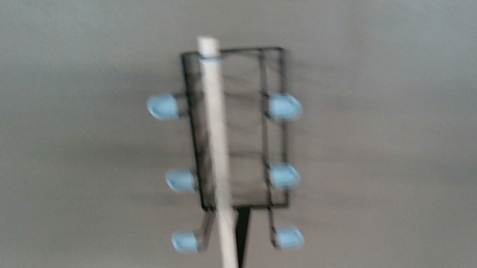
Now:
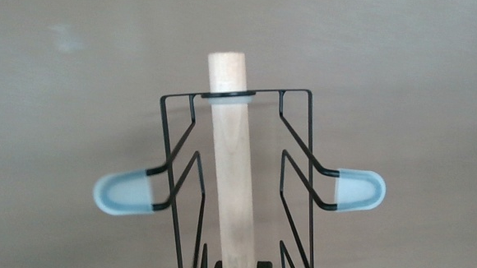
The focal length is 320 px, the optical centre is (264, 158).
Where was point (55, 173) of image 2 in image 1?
[243, 113]
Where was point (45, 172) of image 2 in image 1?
[234, 109]
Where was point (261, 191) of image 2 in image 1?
[423, 166]
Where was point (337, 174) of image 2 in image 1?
moved
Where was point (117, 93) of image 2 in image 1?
[326, 48]
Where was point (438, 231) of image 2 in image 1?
out of view
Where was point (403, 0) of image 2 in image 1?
out of view
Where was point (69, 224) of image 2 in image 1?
[240, 162]
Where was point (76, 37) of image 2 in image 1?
out of view
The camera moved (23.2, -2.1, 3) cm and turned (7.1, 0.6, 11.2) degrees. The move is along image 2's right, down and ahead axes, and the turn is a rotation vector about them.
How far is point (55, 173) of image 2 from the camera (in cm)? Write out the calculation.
In image 1: (243, 113)
Lens distortion: small
Without the rotation = (243, 113) rotated by (-7.1, -0.6, -11.2) degrees = (235, 158)
Disparity in x = 235 − 55 = 180 px
Pixels from centre = 235 − 264 = -29 px
Depth = (focal length × move right − pixels from centre × move ahead) / disparity = (320 × 23.2 − (-29) × 3) / 180 = (7424 − (-87)) / 180 = 7511 / 180 = 41.7 cm
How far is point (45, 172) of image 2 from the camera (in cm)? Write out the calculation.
In image 1: (234, 109)
Lens distortion: small
Without the rotation = (234, 109) rotated by (-7.1, -0.6, -11.2) degrees = (226, 156)
Disparity in x = 226 − 45 = 181 px
Pixels from centre = 226 − 264 = -38 px
Depth = (focal length × move right − pixels from centre × move ahead) / disparity = (320 × 23.2 − (-38) × 3) / 181 = (7424 − (-114)) / 181 = 7538 / 181 = 41.6 cm
